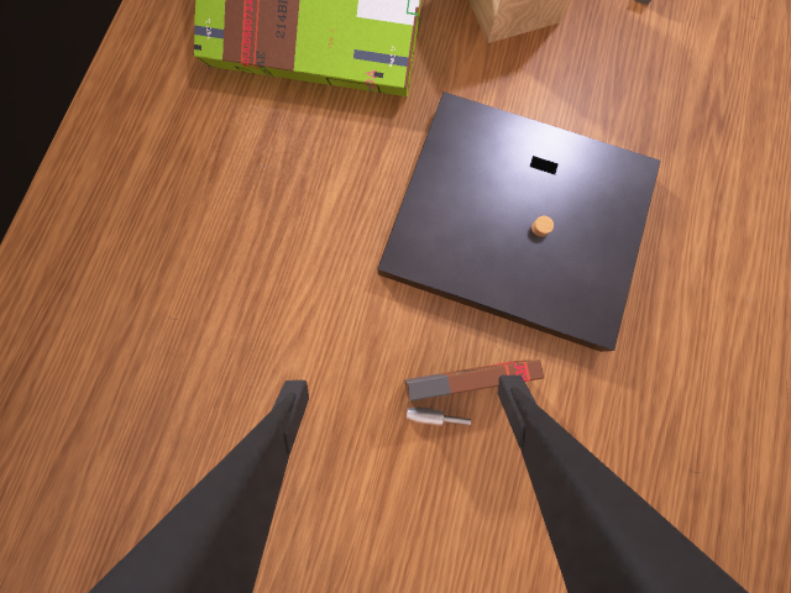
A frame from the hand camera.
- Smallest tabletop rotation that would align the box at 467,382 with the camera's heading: 78 deg
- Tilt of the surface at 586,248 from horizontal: 0 deg
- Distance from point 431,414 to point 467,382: 4.1cm
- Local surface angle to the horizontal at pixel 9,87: 90 deg
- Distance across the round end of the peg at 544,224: 1.2cm
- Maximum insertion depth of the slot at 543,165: 1.0cm
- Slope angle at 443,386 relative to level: 0 deg
